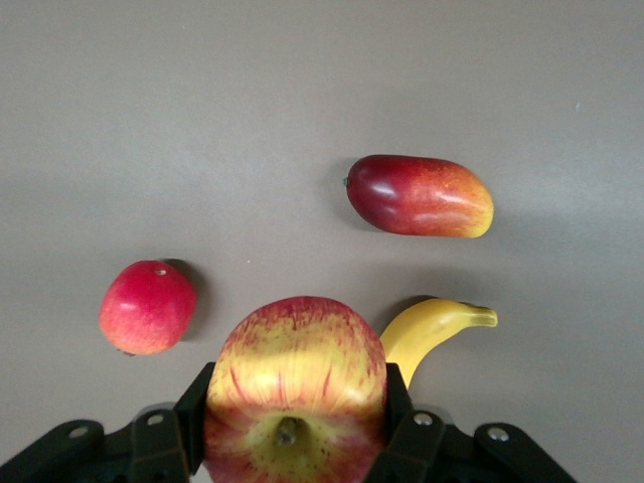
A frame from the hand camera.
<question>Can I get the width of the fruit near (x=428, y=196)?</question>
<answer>2.4 inches</answer>
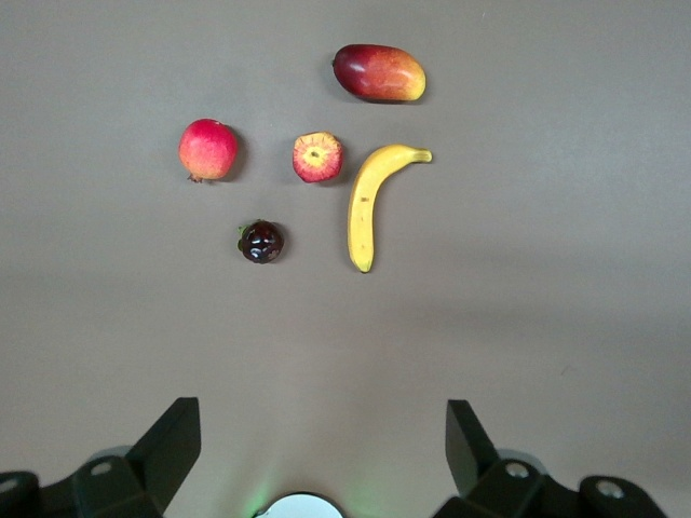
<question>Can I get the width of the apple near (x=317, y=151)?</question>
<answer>2.5 inches</answer>
